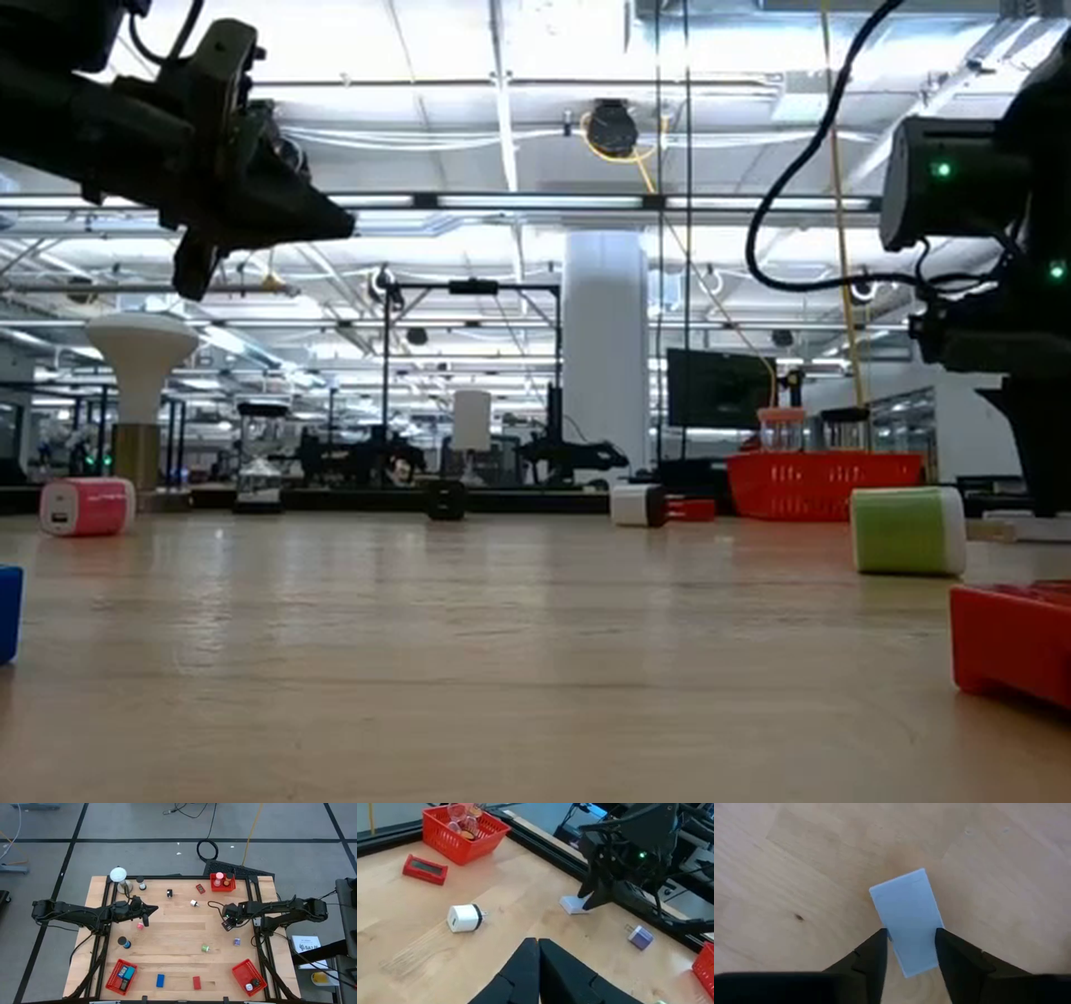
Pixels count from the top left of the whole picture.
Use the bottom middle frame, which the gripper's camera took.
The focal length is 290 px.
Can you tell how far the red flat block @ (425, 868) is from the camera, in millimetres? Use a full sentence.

Seen from the camera, the red flat block @ (425, 868) lies at a depth of 436 millimetres.

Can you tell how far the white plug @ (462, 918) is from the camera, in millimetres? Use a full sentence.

Seen from the camera, the white plug @ (462, 918) lies at a depth of 358 millimetres.

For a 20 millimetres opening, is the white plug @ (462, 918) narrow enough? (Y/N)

N

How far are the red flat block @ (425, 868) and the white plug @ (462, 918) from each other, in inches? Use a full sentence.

The distance separating the red flat block @ (425, 868) and the white plug @ (462, 918) is roughly 4.9 inches.

